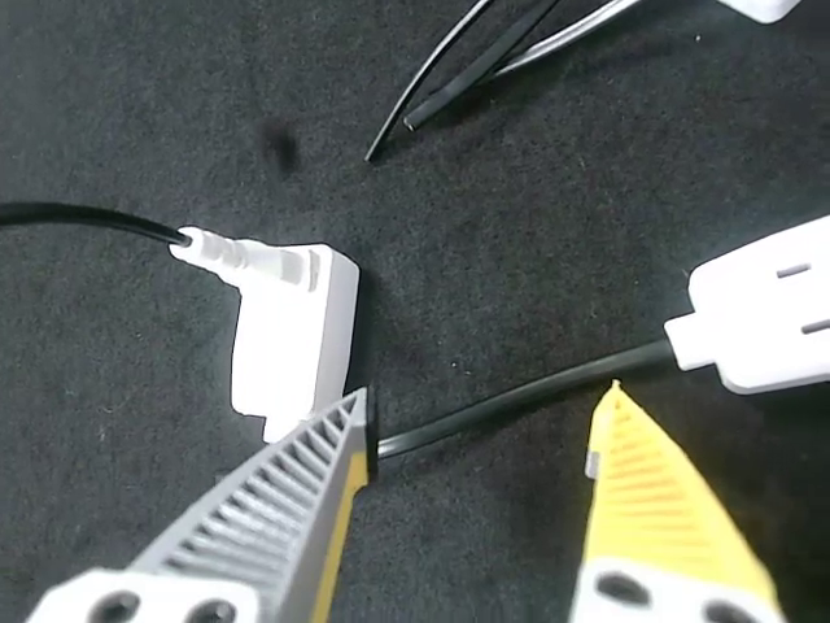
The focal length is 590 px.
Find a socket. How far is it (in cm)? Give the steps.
Location: (765, 318)
Opposite edges: (747, 244), (747, 393)
Size in the image = 393 − 244 = 149 px
Actual size ≈ 3.1 cm
Distance from the camera = focal length × actual size ÷ size in the image = 590 × 3.1 ÷ 149 = 12.3 cm
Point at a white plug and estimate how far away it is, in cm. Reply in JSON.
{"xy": [292, 343], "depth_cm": 16.0}
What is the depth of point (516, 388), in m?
0.150
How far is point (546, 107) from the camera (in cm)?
16.8
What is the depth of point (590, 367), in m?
0.145
